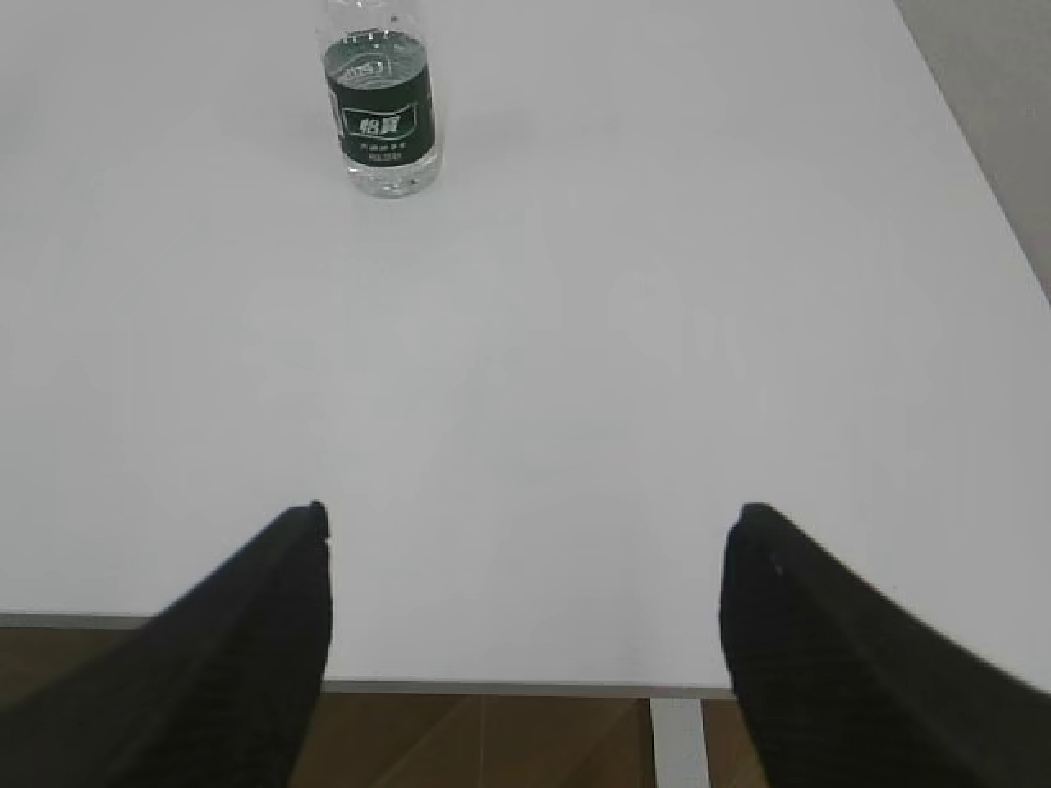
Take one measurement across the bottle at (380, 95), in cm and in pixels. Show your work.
True size: about 6.0 cm
Opposite edges: (330, 103), (433, 88)
Size in the image = sqrt((433 - 330)^2 + (103 - 88)^2) = 104 px
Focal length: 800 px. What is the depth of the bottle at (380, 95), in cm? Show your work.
Distance from the camera = focal length * true size / size in the image = 800 * 6.0 / 104 = 46.2 cm
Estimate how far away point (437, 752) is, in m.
1.022
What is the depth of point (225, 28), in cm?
63.2
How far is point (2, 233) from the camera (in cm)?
48.8
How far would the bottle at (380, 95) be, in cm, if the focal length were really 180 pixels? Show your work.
Distance from the camera = focal length * true size / size in the image = 180 * 6.0 / 104 = 10.4 cm
